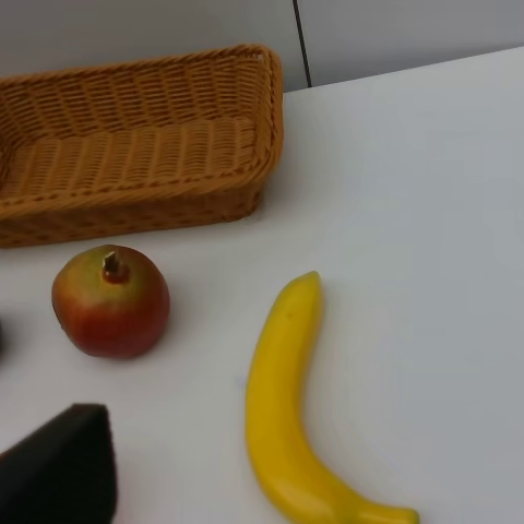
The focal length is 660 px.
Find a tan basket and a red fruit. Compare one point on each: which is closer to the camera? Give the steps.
Tan basket: pixel (164, 142), depth ≈ 62.1 cm
Red fruit: pixel (110, 300), depth ≈ 41.1 cm
Comparison: 41.1 < 62.1
Answer: red fruit
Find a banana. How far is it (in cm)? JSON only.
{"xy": [302, 488], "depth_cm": 35.5}
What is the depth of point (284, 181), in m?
0.566
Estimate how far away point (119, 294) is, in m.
0.414
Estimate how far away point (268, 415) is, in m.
0.387
